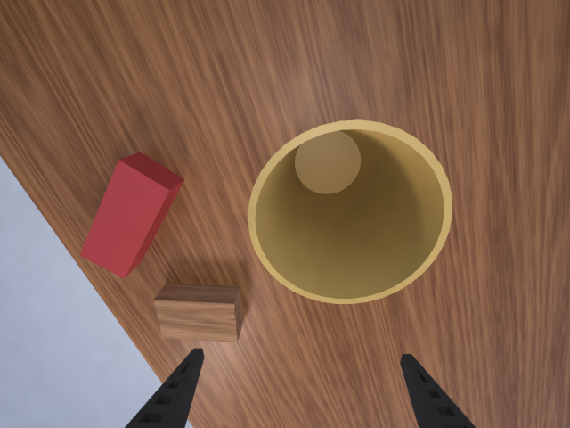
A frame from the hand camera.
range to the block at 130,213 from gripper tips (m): 0.161
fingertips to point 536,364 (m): right: 0.238, down: 0.137, forward: 0.106
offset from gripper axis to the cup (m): right: 0.033, up: 0.038
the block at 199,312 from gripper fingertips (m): 0.145
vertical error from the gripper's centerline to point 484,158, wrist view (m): up: 0.065
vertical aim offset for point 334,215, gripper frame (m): up: 0.035
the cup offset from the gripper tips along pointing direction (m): 0.080
